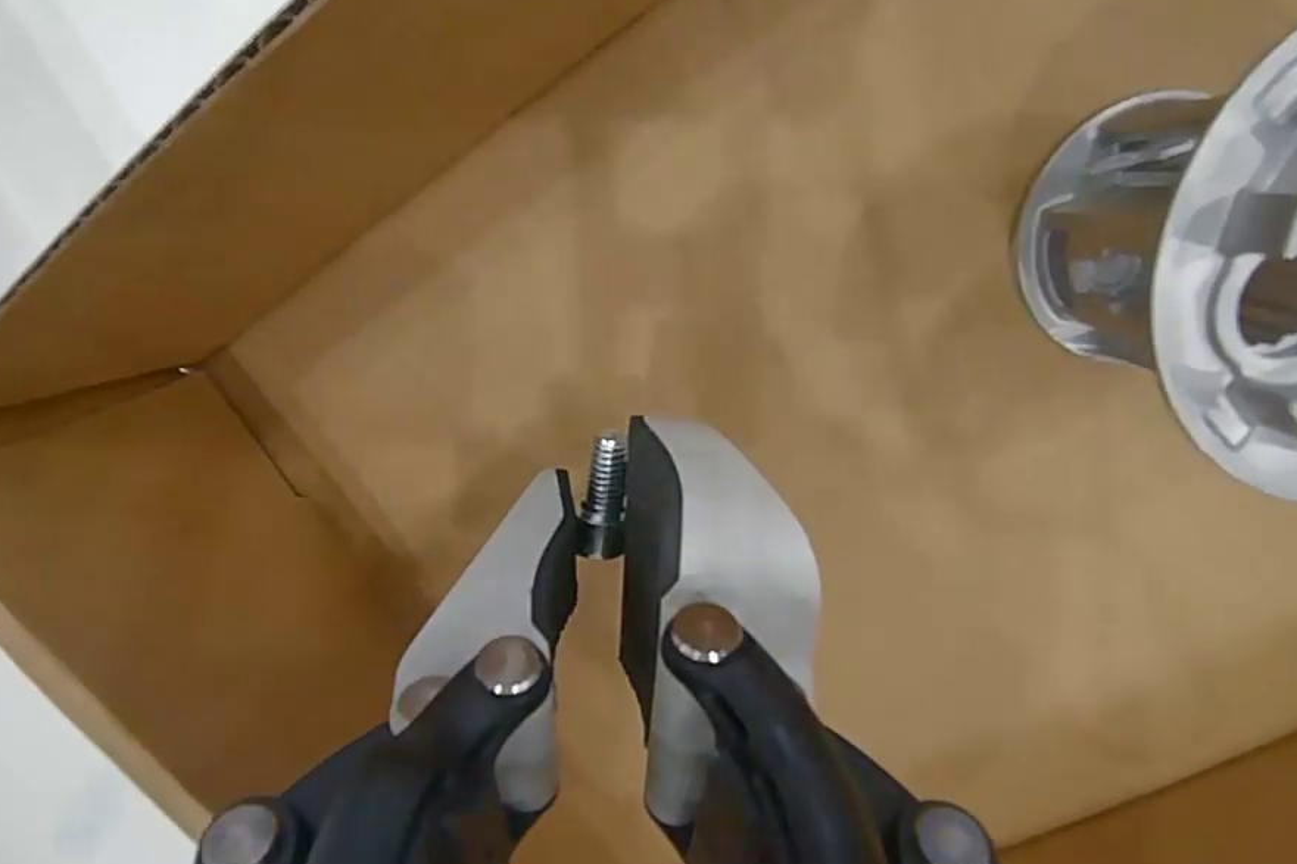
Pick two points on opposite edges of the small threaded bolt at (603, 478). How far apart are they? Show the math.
True span: about 2.1 cm
Endpoints: (597, 556), (607, 432)
Span in pixels = sqrt((607 - 597)^2 + (556 - 432)^2) = 124 px
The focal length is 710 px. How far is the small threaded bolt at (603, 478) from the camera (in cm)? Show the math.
Distance from the camera = focal length * true span / span in pixels = 710 * 2.1 / 124 = 12.0 cm
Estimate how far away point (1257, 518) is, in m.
0.138
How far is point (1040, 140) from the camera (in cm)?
11.8
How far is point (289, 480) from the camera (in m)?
0.155
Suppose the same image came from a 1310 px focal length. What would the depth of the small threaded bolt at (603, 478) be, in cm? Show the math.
Distance from the camera = focal length * true span / span in pixels = 1310 * 2.1 / 124 = 22.2 cm
